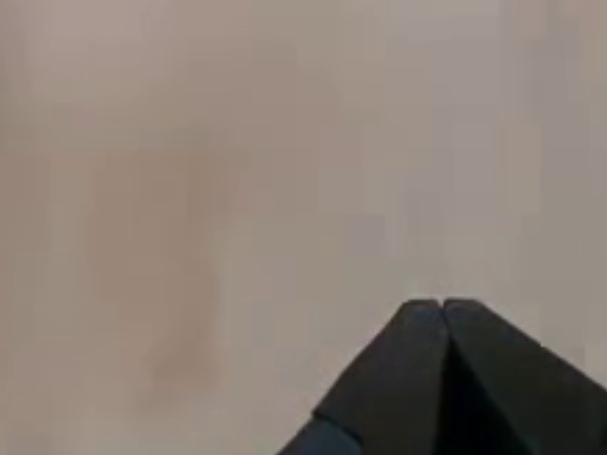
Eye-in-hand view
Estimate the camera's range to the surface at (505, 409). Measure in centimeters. Around 7.7 cm
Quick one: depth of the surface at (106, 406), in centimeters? Around 27.9 cm
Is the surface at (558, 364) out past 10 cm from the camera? No
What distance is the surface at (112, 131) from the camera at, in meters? Around 0.262 m
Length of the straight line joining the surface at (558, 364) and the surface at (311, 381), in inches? Around 7.9 in
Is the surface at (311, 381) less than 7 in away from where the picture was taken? No
